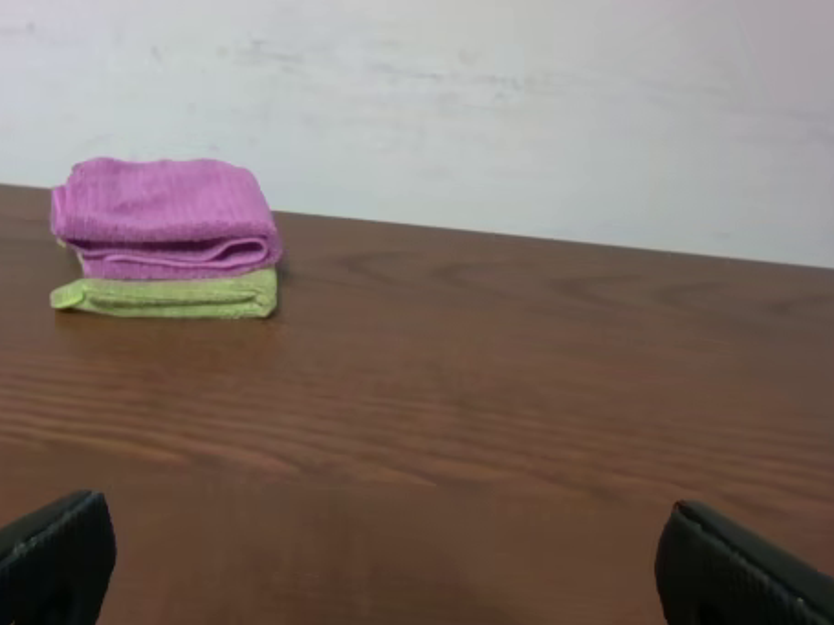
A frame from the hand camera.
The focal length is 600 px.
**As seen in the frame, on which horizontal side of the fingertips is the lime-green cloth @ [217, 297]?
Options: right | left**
left

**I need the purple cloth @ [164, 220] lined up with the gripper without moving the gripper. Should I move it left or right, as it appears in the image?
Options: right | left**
right

